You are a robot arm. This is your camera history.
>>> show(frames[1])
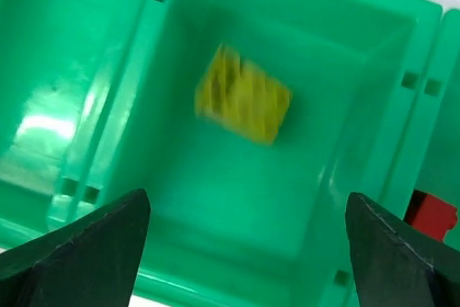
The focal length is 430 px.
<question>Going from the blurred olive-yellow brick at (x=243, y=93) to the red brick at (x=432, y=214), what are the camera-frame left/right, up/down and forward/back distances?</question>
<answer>right 3.9 inches, down 2.5 inches and back 0.2 inches</answer>
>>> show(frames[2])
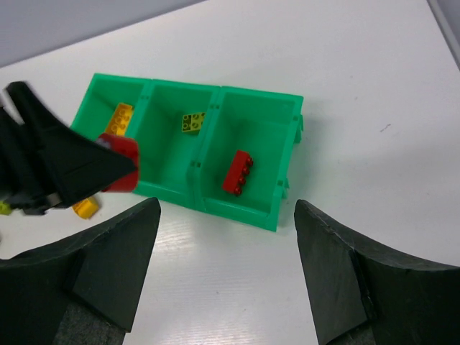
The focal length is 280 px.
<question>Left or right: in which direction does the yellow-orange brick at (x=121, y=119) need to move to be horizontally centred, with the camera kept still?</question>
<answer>right</answer>
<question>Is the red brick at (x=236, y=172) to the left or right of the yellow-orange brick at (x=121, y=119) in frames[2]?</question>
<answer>right</answer>
